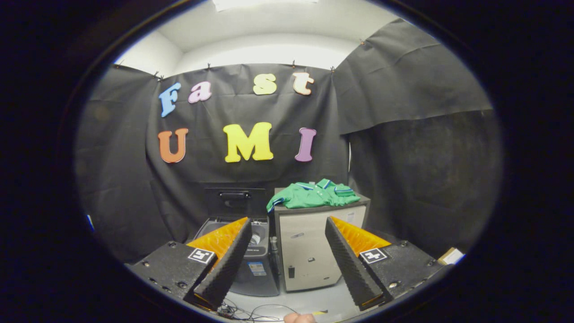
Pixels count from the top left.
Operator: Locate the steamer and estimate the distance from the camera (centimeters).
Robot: No steamer visible
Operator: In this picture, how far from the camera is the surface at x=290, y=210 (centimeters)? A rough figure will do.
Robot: 53 centimeters
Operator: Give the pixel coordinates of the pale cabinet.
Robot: x=309, y=251
